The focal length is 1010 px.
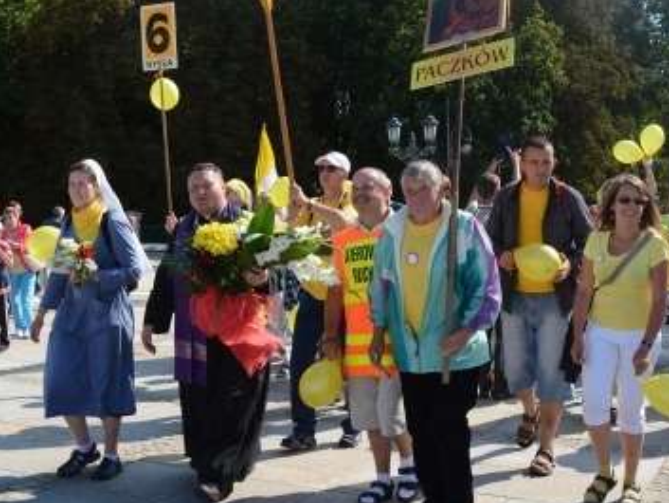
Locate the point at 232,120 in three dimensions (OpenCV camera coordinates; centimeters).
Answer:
(-334, -426, 3258)

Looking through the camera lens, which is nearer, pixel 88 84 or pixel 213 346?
pixel 213 346

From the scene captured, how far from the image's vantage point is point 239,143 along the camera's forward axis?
3263 centimetres

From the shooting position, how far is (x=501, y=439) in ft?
22.7

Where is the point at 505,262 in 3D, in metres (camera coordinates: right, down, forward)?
(1.02, 0.06, 6.12)

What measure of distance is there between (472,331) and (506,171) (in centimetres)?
348

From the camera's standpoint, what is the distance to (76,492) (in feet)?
18.6

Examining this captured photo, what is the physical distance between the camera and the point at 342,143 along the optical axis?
37.8m

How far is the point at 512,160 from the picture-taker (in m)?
7.28

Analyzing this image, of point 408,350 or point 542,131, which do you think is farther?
point 542,131

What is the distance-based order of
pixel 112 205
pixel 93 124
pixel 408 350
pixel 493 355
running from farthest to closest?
pixel 93 124
pixel 493 355
pixel 112 205
pixel 408 350

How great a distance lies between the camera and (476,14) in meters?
5.60

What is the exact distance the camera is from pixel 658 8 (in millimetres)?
40474

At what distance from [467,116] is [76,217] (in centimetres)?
2688

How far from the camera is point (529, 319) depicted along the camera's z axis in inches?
242

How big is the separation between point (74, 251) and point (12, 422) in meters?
2.31

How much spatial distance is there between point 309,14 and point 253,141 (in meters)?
4.95

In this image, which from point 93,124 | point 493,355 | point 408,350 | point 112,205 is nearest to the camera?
point 408,350

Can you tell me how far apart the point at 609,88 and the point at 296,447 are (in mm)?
30755

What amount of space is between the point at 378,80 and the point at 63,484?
28596 millimetres

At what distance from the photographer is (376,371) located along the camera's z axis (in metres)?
5.26

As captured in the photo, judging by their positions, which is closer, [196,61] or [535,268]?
[535,268]

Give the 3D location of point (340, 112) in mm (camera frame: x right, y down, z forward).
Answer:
(203, -5023, 36437)
